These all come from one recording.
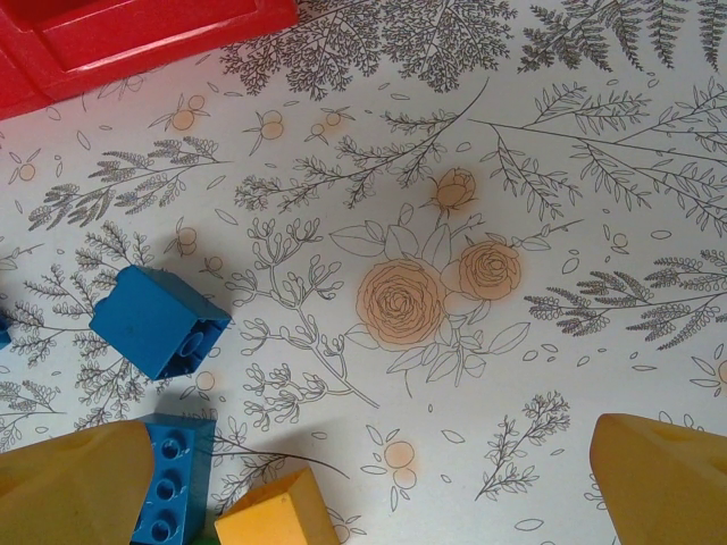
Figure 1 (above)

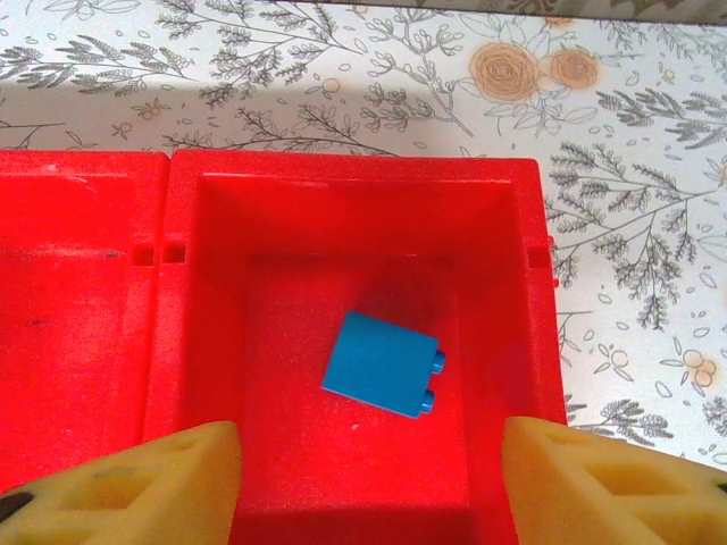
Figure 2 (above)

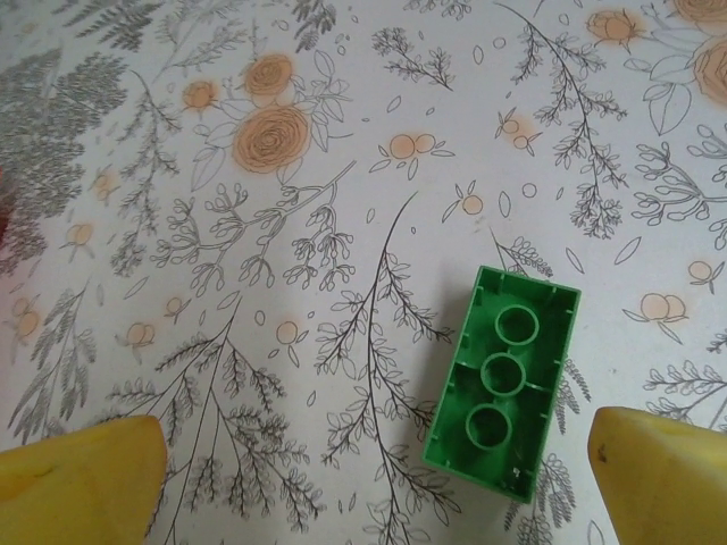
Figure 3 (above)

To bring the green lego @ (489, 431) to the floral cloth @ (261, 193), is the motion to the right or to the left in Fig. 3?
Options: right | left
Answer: left
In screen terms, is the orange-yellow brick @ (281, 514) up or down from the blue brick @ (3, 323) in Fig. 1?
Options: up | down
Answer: down
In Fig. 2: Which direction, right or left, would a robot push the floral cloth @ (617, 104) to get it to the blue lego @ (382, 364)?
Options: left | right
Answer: left
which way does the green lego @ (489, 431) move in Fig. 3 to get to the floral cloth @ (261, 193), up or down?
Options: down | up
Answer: up
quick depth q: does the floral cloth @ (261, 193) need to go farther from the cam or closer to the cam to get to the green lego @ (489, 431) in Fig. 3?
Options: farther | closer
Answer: closer
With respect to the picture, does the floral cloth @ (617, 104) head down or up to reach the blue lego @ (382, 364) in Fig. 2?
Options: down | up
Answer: down
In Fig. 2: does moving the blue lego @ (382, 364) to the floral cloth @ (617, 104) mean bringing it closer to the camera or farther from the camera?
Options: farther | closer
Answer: farther
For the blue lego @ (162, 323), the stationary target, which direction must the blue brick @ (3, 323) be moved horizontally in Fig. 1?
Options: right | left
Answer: right
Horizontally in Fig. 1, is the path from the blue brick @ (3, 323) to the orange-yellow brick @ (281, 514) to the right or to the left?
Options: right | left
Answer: right
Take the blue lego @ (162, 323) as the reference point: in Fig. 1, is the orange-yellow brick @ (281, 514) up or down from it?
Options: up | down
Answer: down
